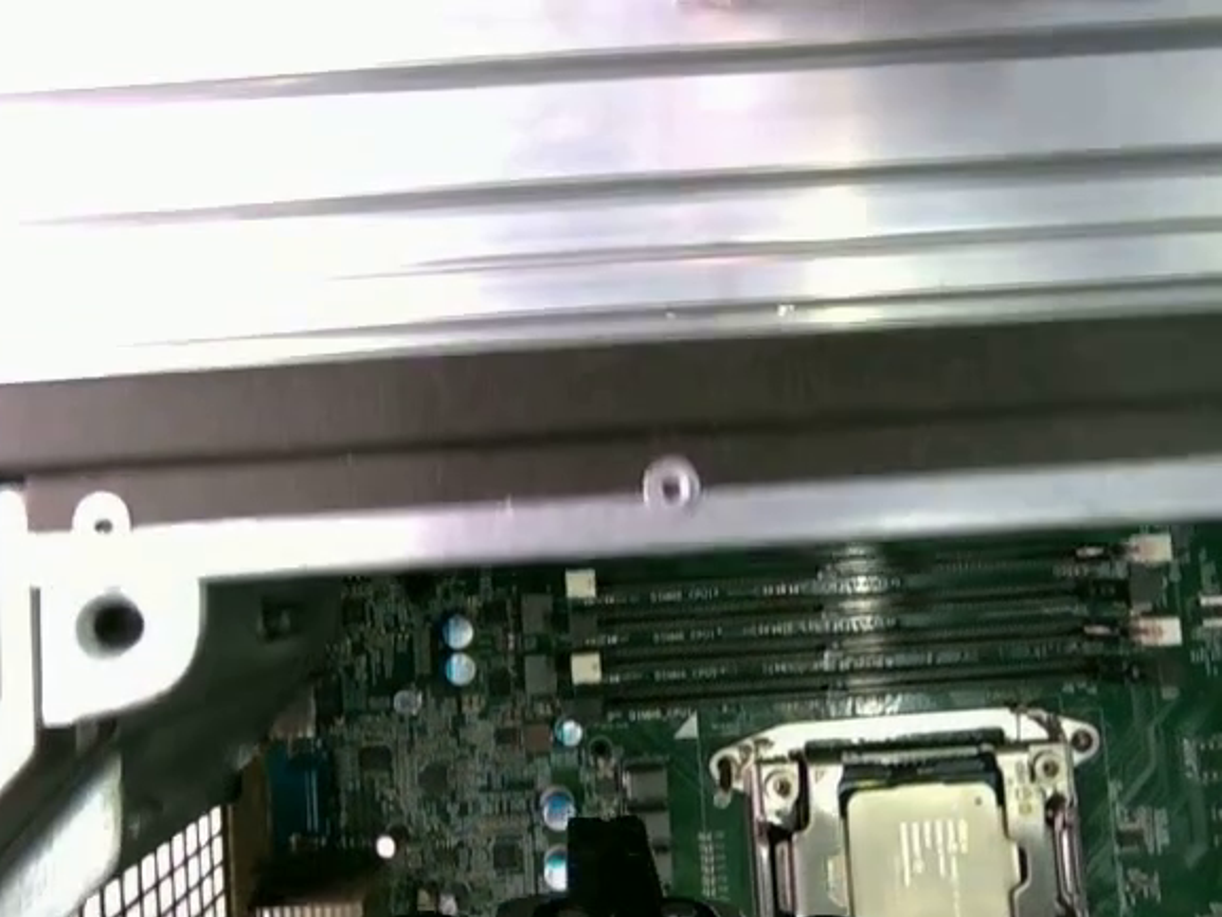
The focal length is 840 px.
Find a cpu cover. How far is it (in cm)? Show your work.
Pixel: (1059, 848)
Endpoints: (757, 874), (1078, 848)
Apparent size = sqrt((1078 - 757)^2 + (874 - 848)^2) = 322 px
Actual size: about 8.2 cm
Depth = focal length * actual size / apparent size = 840 * 8.2 / 322 = 21.4 cm
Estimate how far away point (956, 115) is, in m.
0.256
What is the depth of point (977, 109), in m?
0.256
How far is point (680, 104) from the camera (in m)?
0.255
